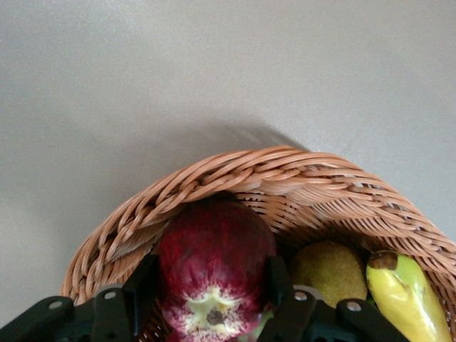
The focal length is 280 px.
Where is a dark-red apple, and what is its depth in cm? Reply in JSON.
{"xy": [214, 268], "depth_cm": 12.3}
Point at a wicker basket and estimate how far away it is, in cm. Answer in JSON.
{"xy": [285, 171], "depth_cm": 14.1}
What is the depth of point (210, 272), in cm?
12.3
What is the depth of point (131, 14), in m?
0.173
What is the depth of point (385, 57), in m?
0.197
